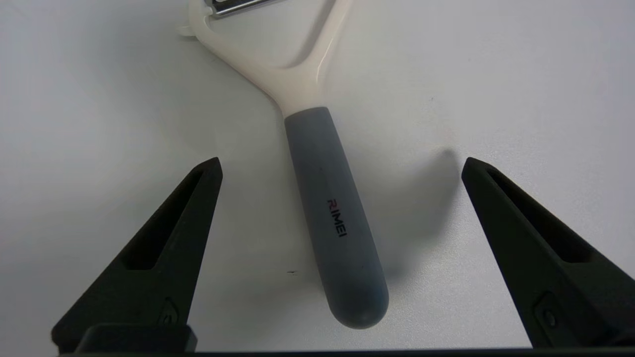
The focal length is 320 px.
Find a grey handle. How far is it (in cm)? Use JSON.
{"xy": [351, 273], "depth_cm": 11.3}
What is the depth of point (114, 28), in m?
0.130
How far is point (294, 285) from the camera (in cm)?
13.3
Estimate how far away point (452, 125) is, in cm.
13.3
